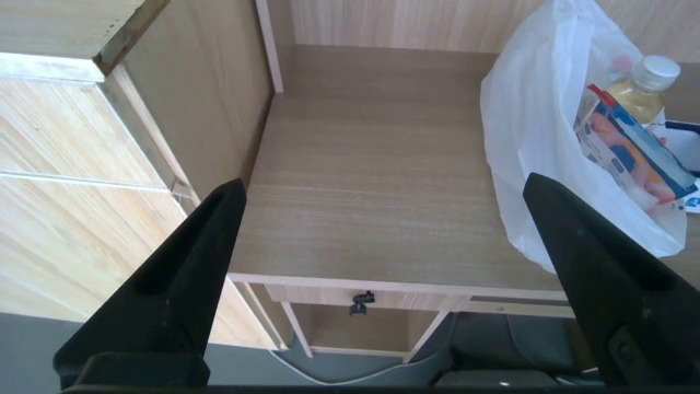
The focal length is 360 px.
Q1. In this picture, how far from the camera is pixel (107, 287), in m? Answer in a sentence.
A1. Pixel (107, 287) is at a depth of 0.652m.

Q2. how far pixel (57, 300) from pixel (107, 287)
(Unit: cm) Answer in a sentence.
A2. Going straight from pixel (57, 300) to pixel (107, 287) covers 22.8cm.

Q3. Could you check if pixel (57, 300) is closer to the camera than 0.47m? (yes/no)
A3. No.

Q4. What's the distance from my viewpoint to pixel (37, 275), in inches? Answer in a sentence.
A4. The depth of pixel (37, 275) is 25.0in.

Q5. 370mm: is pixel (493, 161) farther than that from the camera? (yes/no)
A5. Yes.

